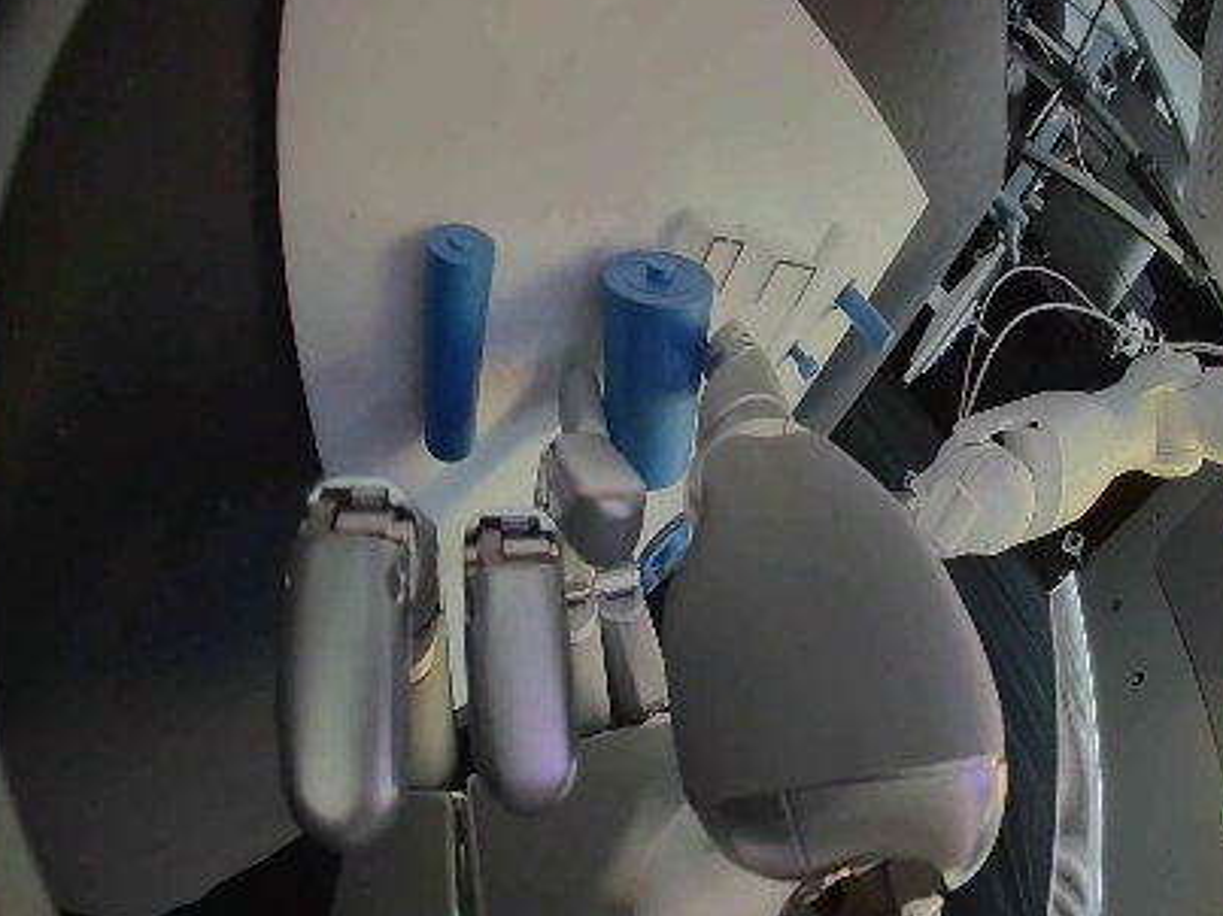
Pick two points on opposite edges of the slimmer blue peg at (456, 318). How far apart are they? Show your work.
Real size ≈ 5.0 cm
Edge pixels: (449, 462), (461, 226)
Apparent size = √((461 − 449)² + (462 − 226)²) = 236 px
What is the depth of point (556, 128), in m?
0.078
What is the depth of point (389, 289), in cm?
7.4
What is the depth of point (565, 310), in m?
0.117
